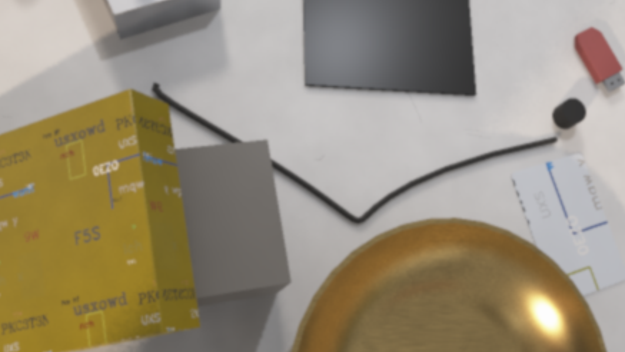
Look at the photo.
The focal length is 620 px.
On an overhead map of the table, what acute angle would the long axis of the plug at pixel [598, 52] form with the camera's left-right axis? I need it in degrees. approximately 61 deg
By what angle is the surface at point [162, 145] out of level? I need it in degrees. approximately 57 deg
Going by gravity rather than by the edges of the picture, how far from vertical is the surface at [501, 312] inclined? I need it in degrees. approximately 60 deg
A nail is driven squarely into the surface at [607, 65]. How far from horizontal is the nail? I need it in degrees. approximately 90 deg
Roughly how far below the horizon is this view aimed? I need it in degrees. approximately 72 deg
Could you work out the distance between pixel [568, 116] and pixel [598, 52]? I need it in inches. approximately 2.3 inches
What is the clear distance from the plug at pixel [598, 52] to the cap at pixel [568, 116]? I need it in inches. approximately 1.1 inches
